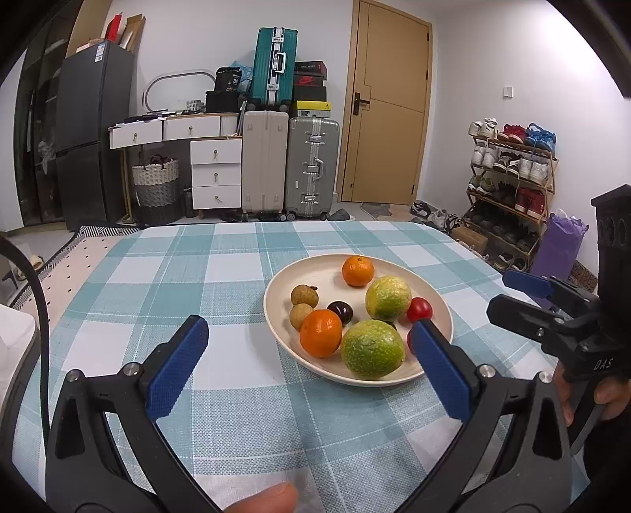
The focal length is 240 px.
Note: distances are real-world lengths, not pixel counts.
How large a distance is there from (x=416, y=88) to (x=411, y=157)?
0.762m

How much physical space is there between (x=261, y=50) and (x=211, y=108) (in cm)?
52.0

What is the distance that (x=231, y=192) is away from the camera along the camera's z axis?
157.3cm

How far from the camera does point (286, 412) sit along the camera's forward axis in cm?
15.0

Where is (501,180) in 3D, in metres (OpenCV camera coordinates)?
(1.414, -0.490, 1.317)

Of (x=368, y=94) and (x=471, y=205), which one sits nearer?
(x=471, y=205)

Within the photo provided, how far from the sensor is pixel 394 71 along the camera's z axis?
1799mm

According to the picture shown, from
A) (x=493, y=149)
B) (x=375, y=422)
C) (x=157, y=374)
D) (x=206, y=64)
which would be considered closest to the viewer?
(x=157, y=374)

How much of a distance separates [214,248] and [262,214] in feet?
4.479

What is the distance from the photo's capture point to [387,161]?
2241mm

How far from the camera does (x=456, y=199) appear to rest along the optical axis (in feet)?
6.291

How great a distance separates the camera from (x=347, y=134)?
2028 millimetres

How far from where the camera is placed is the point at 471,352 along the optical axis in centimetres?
20.3

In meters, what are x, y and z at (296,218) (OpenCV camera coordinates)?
(-0.092, -0.210, 1.760)

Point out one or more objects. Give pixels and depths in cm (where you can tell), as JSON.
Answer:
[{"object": "cream plate", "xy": [276, 276], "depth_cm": 26.4}, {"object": "tablecloth", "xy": [178, 276], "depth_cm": 28.9}, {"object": "shoe rack", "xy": [512, 173]}]

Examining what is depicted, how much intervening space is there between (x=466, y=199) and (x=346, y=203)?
1.156 meters

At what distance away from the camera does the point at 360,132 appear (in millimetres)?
2045

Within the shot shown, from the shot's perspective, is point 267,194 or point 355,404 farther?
point 267,194
